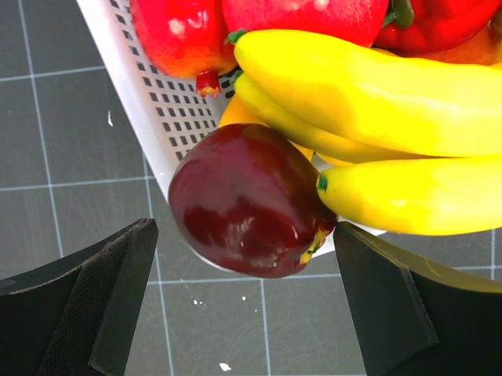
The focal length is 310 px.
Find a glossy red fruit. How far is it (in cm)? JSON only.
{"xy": [249, 211], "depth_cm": 13.0}
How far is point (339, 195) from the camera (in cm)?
12.8
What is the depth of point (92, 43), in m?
0.287
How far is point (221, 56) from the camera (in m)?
0.177
